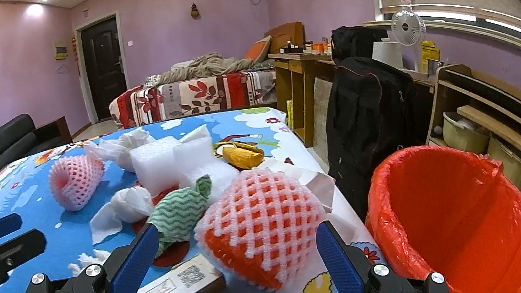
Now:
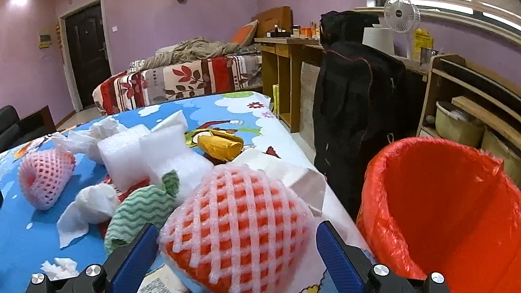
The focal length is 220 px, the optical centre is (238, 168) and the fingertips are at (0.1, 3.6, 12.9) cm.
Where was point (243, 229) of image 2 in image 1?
[270, 215]
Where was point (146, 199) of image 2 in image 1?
[182, 199]
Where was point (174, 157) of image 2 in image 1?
[204, 165]
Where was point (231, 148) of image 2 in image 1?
[253, 159]
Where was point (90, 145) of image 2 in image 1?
[121, 153]
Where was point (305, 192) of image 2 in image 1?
[317, 190]
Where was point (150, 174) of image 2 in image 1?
[181, 180]
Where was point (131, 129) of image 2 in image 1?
[160, 140]
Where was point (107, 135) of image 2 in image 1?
[137, 144]
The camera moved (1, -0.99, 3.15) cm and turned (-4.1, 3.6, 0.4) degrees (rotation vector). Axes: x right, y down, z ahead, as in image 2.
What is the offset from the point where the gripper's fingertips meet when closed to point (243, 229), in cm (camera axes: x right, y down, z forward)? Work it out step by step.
Same point in image 1: (270, 215)
Lens distortion: small
Corrected for the turn = (270, 215) rotated by (4.1, -3.6, -0.4) degrees = (256, 198)
Parallax in y = 198 - 229 = -31 px
Pixels from centre = 198 - 168 = 30 px
Depth = (focal length · move down - pixels from centre · move ahead) / parallax = (220 · (-0.99) - 30 · 3.15) / (-31) = (-217.8 - 94.5) / (-31) = -312.3 / (-31) = 10.1 cm
Right of the camera = (x - centre x) · depth / focal length = (243 - 238) · 10.1 / 220 = 0.2 cm
Down from the camera = (y - centre y) · depth / focal length = (229 - 168) · 10.1 / 220 = 2.8 cm
Offset = (right, down, depth) - fingertips = (0.2, 2.8, 10.1) - (0.1, 3.6, 12.9) = (0.1, -0.8, -2.8) cm
Between the fingers? maybe
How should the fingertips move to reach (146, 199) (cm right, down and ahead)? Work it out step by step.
Same point in image 1: (182, 199)
Lens distortion: too large to triangulate
Depth by eye ≈ 16.5 cm
Right of the camera ≈ -7.4 cm
Down from the camera ≈ 2.5 cm
Offset = (right, down, depth) - fingertips = (-7.4, 2.5, 16.5) - (0.1, 3.6, 12.9) = (-7.5, -1.1, 3.6) cm
Between the fingers? no
